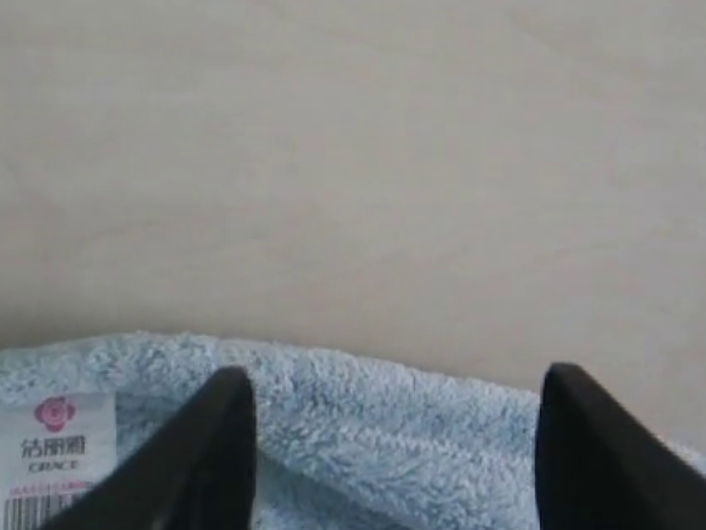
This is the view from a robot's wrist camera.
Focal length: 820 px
Less than 11 centimetres between the lens and the surface at <0, 15>? Yes or no? no
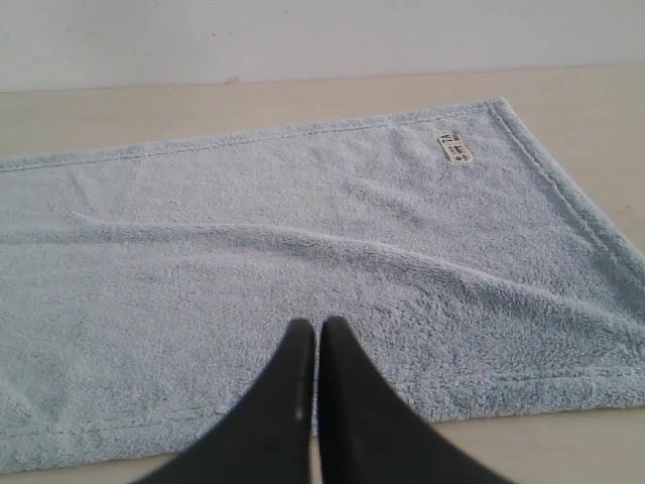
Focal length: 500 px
Less than 60 centimetres between the lens and the surface at <462, 355>? Yes or no? yes
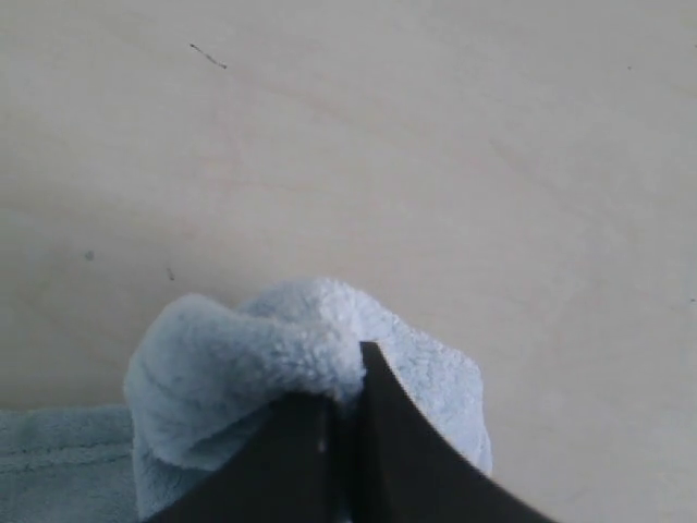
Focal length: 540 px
Less than 18 centimetres between the lens and the surface at <688, 142>? Yes or no? no
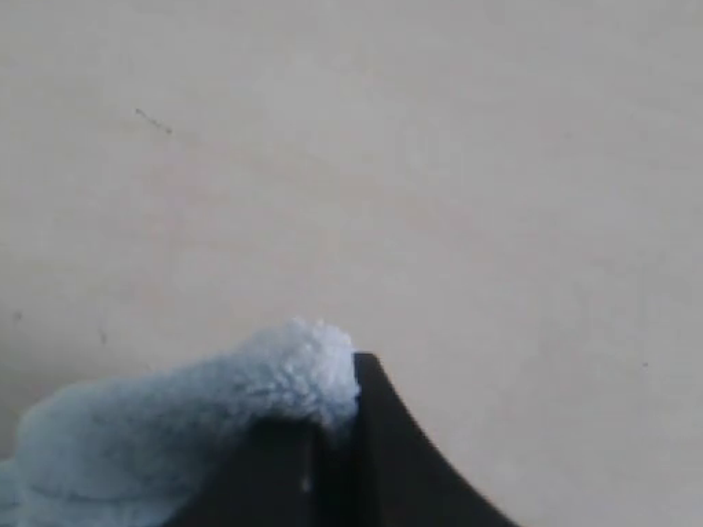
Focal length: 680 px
Less than 14 centimetres between the lens and the surface at <314, 387>? Yes or no? yes
